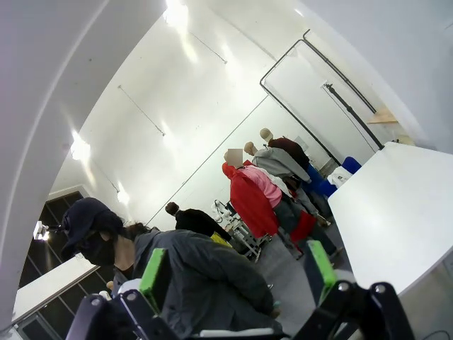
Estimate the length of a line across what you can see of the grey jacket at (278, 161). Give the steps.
Real span ≈ 77.2 cm
Endpoints: (257, 151), (309, 178)
Apparent span = √((309 - 257)² + (178 - 151)²) = 59 px
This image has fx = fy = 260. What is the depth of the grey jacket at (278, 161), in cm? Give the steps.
Depth = focal length · real span / apparent span = 260 · 77.2 / 59 = 340.2 cm
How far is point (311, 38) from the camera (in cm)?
314.6
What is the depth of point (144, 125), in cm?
559.9
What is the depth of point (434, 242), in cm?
52.4
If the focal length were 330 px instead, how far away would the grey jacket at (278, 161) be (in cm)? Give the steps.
Depth = focal length · real span / apparent span = 330 · 77.2 / 59 = 431.8 cm
